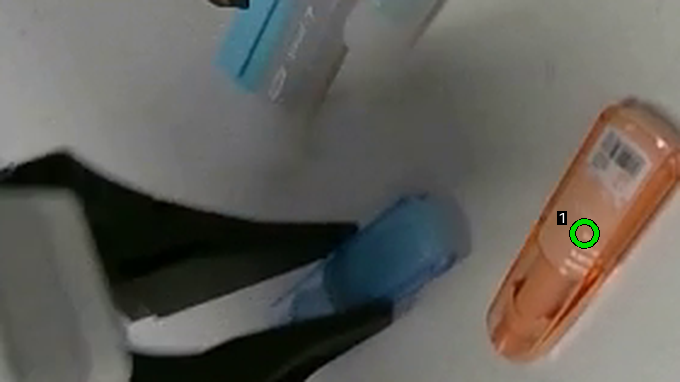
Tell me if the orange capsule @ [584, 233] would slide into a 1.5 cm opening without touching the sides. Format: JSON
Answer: {"answer": false}
